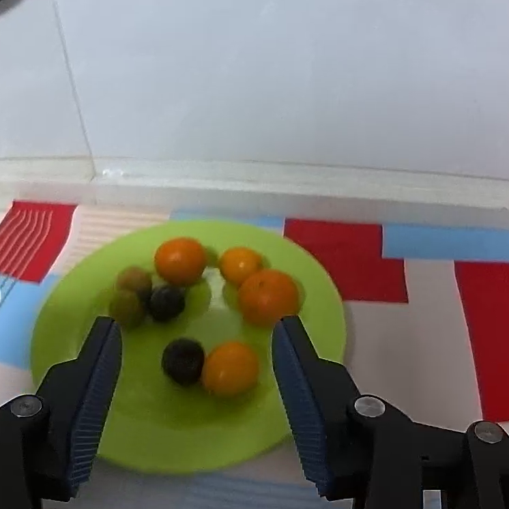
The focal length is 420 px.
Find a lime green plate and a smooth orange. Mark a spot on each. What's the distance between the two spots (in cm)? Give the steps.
Lime green plate: pixel (162, 426), depth ≈ 22.7 cm
Smooth orange: pixel (181, 260), depth ≈ 30.6 cm
Offset in the image plane ≈ 9.3 cm
Depth offset = 30.6 - 22.7 = 7.9 cm
Total distance = √(offset in the image plane² + depth offset²) = √(9.3² + 7.9²) = 12.2 cm
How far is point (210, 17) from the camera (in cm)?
28.9
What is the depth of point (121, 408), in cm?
24.1
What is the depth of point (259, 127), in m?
0.336
